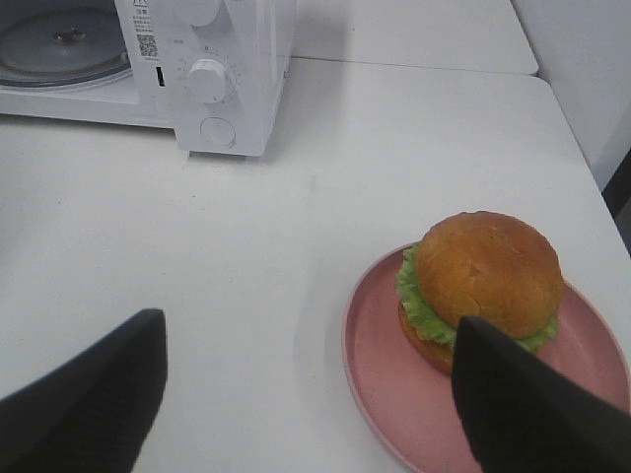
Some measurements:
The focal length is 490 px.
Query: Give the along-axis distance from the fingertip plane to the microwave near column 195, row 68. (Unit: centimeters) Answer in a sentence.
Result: Looking down the gripper's axis, the fingertips are behind the microwave near column 195, row 68 by 35.2 centimeters.
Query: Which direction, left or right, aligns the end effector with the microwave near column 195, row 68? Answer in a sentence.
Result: The side of the gripper that the microwave near column 195, row 68 is on is the left.
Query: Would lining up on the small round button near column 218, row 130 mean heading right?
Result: no
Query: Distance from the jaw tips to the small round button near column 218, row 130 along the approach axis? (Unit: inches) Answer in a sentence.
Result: Counting only the direction the gripper points, the small round button near column 218, row 130 is ahead of the jaw tips by 15.5 inches.
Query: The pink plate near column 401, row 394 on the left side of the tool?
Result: no
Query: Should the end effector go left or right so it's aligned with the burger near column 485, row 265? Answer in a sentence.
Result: Horizontally, the burger near column 485, row 265 is offset from the gripper to the right.
